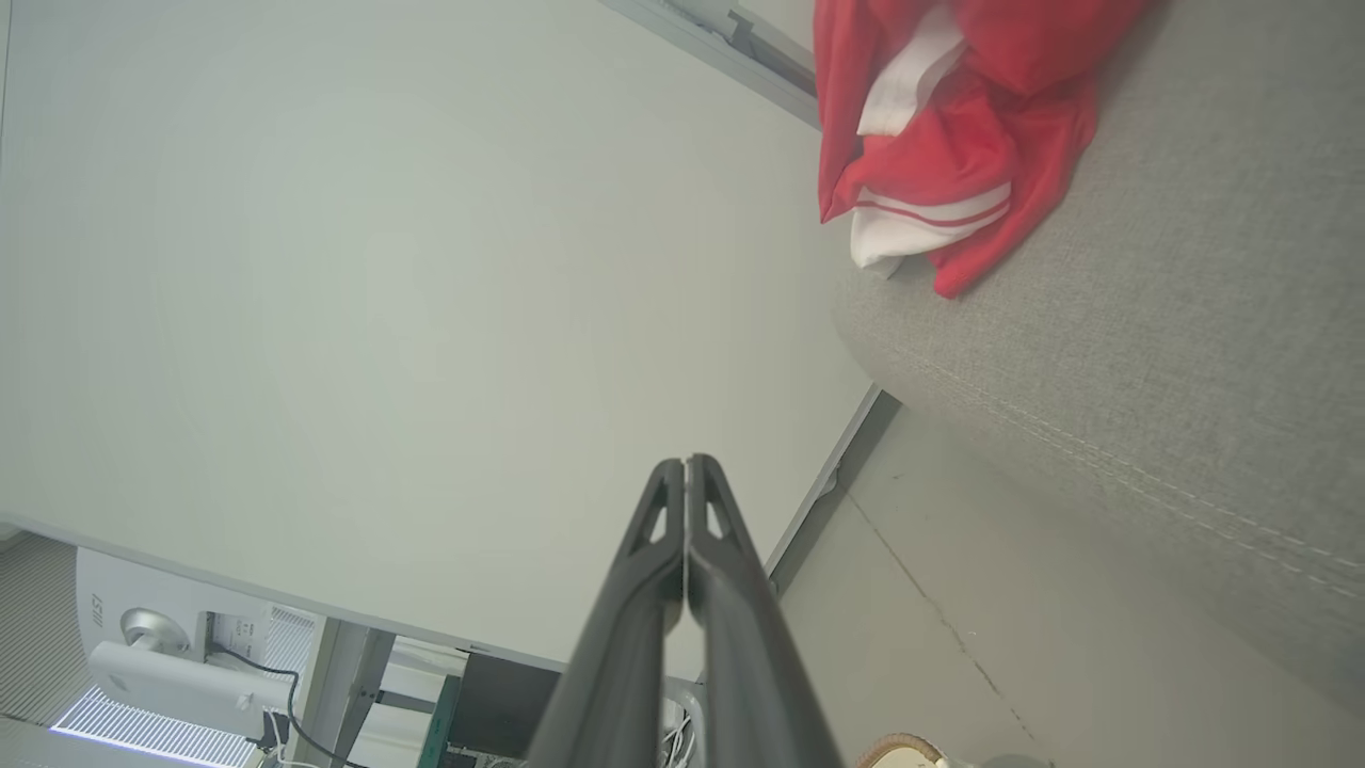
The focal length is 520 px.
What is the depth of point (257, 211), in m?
0.645
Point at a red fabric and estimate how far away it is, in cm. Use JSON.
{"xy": [1002, 129], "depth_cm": 24.8}
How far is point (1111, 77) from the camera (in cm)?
23.0
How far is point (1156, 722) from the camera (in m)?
0.422
